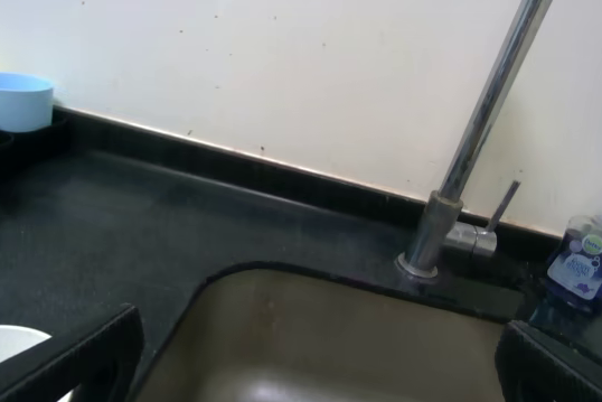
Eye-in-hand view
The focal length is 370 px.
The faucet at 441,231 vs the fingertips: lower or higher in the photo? Higher.
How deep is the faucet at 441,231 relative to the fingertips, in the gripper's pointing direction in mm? ~255 mm.
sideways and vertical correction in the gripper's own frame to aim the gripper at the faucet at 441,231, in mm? Right 123 mm / down 133 mm.
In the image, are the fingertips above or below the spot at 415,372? Above.
